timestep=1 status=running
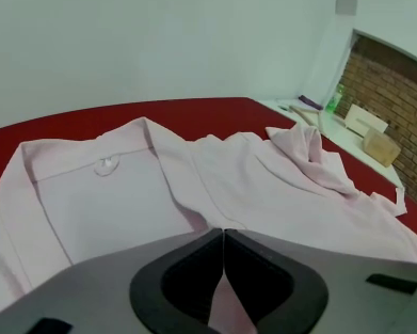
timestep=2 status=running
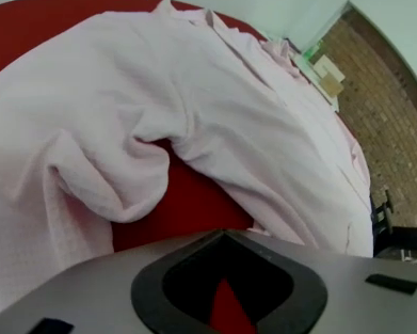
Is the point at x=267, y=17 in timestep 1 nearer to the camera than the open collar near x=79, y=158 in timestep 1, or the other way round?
the open collar near x=79, y=158 in timestep 1

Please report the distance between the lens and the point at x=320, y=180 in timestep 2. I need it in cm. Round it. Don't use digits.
twenty centimetres

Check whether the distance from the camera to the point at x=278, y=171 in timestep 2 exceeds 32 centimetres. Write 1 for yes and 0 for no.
0

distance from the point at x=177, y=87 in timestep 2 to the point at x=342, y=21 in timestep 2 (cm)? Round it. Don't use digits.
one hundred eighty centimetres

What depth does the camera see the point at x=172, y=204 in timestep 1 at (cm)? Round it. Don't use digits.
fifteen centimetres

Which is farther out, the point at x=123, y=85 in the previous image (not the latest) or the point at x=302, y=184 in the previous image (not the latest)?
the point at x=123, y=85 in the previous image (not the latest)

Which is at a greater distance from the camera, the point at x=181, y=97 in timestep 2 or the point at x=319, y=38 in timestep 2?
the point at x=319, y=38 in timestep 2

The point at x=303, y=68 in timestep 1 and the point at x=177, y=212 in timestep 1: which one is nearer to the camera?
the point at x=177, y=212 in timestep 1

